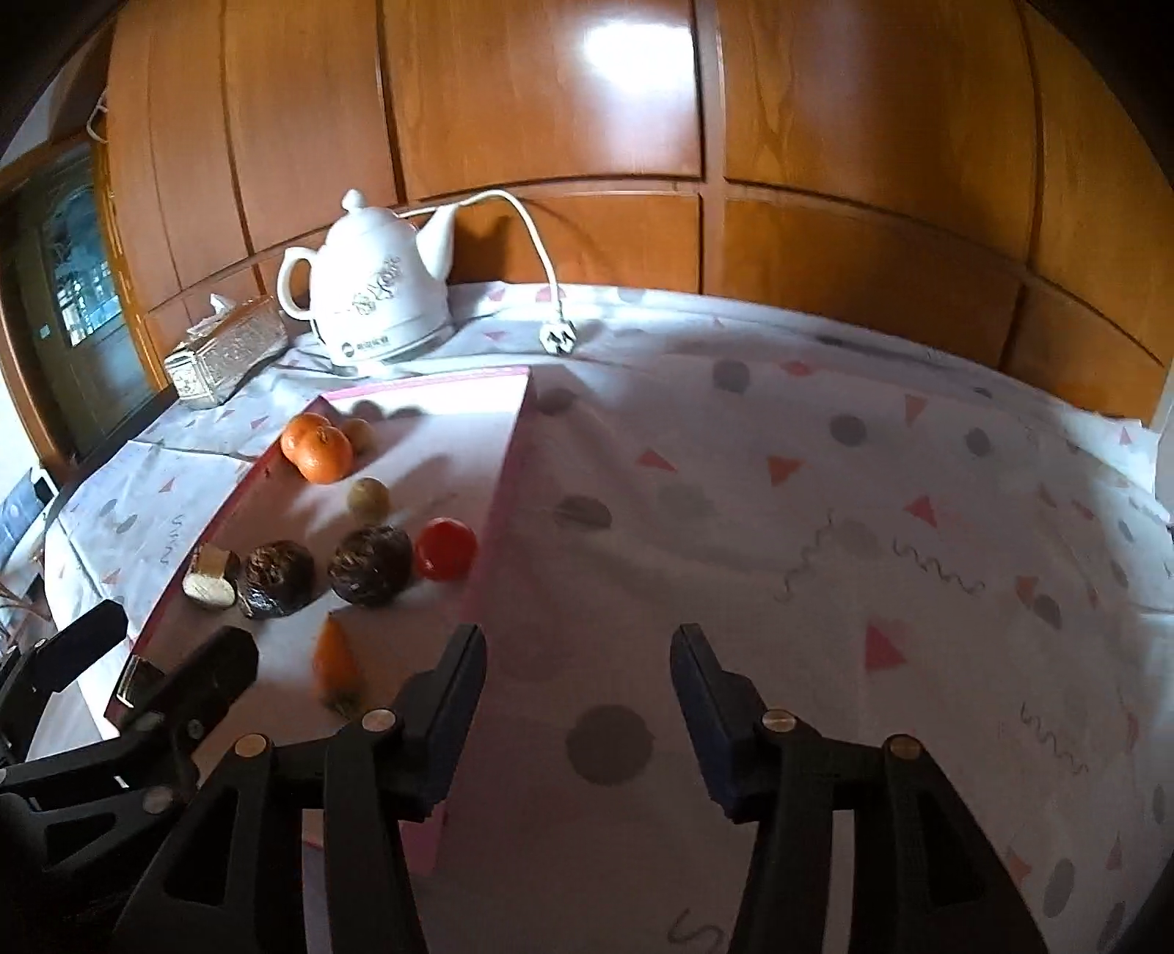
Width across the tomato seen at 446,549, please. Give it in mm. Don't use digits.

twenty-nine millimetres

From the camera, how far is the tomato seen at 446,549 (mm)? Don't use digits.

one hundred ninety-two millimetres

